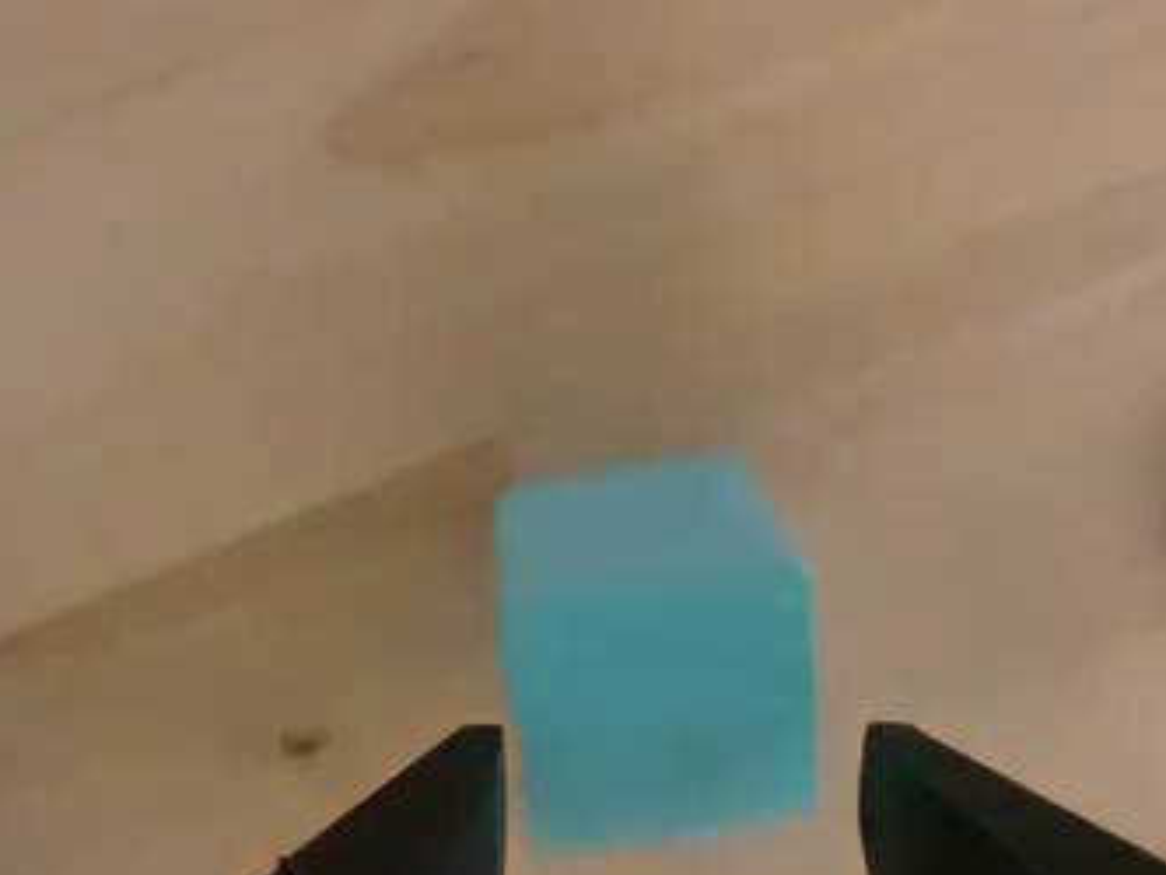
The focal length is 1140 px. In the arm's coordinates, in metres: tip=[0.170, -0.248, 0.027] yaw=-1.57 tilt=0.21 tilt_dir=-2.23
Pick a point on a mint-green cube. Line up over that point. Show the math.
Mint-green cube: pixel (649, 652)
Spot straight below the gripper: (637, 709)
Error right in the image ≈ 0.001 m
Error up in the image ≈ 0.006 m
Image right, in the arm's axes = (cos(yaw), sin(yaw)) = (cos(-1.57), sin(-1.57)) = (0.001, -1.000)
Image up, in the arm's axes = (-sin(yaw), cos(yaw)) = (1.000, 0.001)
Move = error right * image right + error up * image up = 0.001 * (0.001, -1.000) + 0.006 * (1.000, 0.001) = (0.006, -0.001) m
Target = tip + move = (0.170, -0.248) + (0.006, -0.001) = (0.176, -0.249) m
Length of the move = sqrt(0.006^2 + (-0.001)^2) = 0.006 m
Lined up before the move (within 0.02 m)? 0.006 < 0.02, so yes
